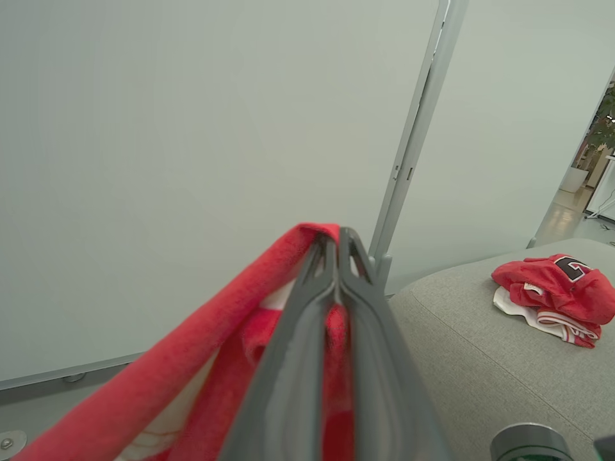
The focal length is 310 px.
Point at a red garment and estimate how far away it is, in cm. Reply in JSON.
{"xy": [575, 293], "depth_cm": 46.4}
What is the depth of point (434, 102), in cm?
74.4
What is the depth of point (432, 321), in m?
0.517
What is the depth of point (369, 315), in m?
0.072
